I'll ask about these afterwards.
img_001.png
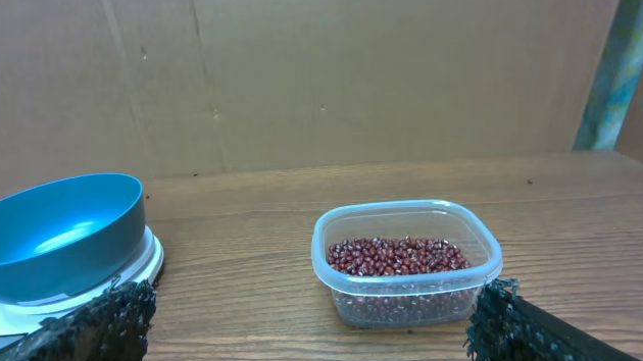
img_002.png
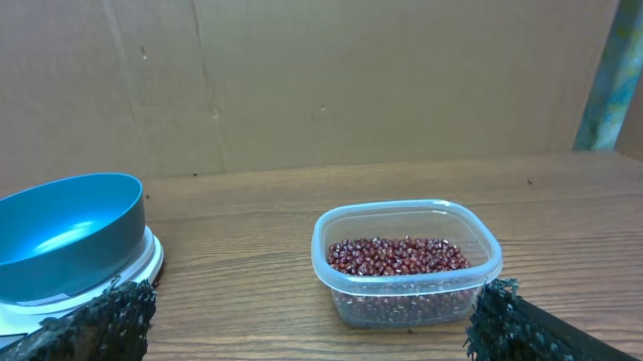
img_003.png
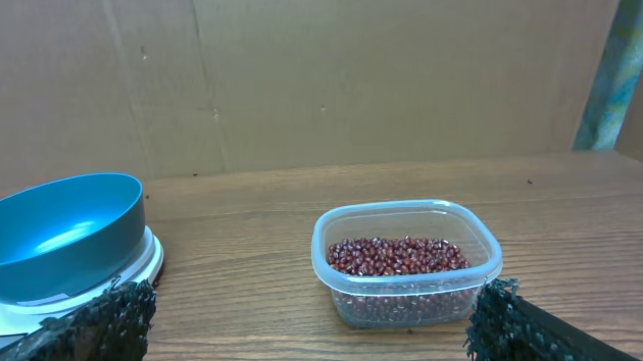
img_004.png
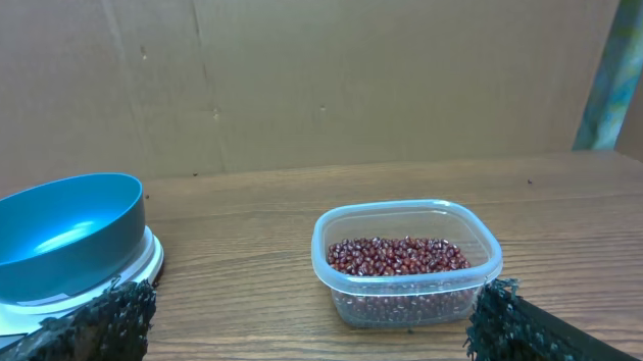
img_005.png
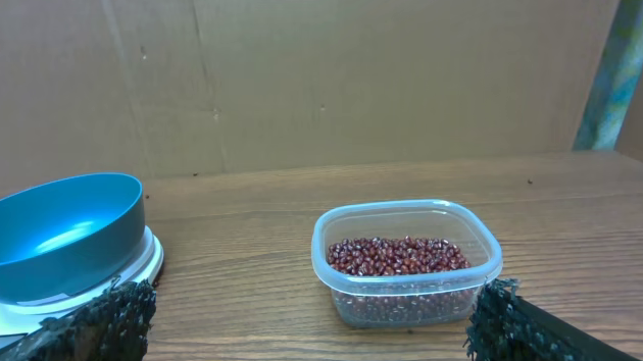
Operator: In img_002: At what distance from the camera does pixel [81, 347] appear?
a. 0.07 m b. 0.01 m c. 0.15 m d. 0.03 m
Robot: a
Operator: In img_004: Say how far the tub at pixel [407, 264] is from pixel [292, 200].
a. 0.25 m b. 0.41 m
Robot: a
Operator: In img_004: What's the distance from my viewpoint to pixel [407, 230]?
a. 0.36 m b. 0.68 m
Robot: a
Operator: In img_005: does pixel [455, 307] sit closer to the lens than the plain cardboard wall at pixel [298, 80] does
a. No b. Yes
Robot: b
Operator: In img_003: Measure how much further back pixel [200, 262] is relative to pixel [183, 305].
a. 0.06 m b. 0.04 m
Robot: a
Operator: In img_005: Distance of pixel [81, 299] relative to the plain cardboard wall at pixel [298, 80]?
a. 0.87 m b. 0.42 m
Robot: b
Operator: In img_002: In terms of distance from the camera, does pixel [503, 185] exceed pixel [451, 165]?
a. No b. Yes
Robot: a
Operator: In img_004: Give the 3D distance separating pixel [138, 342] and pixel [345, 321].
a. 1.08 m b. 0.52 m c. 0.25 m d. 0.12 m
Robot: c
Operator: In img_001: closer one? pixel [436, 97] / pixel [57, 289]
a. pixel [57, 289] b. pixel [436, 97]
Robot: a
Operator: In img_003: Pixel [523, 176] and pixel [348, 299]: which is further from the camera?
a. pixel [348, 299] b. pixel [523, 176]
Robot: b
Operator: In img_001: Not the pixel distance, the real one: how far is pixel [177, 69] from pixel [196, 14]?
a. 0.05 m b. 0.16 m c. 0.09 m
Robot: c
